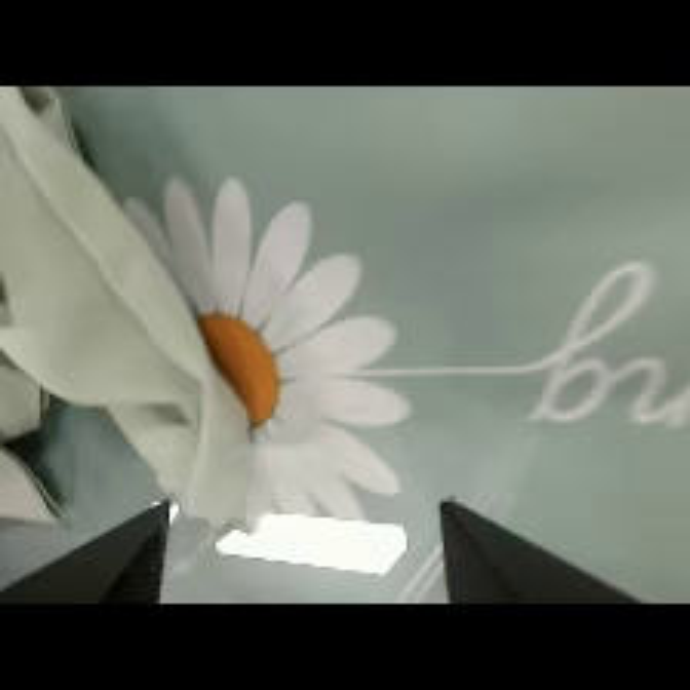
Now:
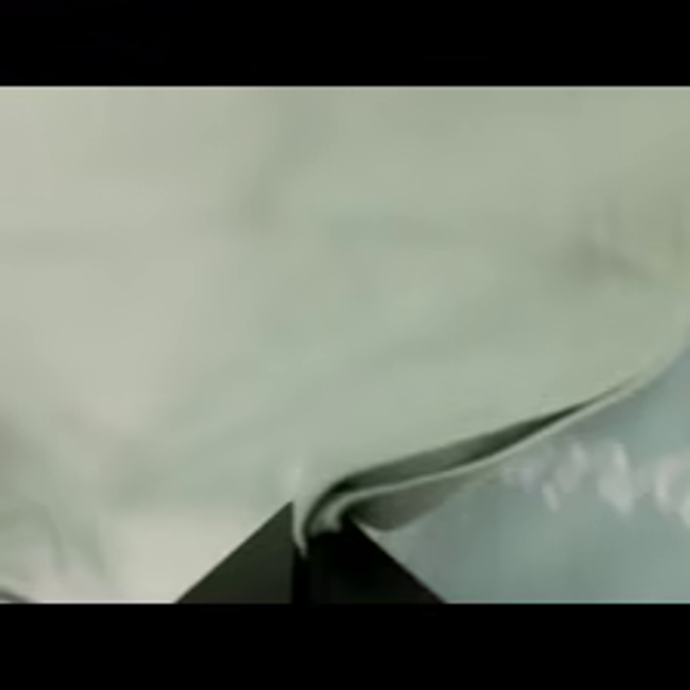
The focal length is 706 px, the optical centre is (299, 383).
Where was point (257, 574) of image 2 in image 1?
on the gripper
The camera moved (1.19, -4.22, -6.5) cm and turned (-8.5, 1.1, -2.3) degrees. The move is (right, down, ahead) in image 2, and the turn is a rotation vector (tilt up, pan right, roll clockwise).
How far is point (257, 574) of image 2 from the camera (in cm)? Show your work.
Same point in image 1: it moves with the camera, so can't triangulate
Depth by eye ≈ 14.3 cm
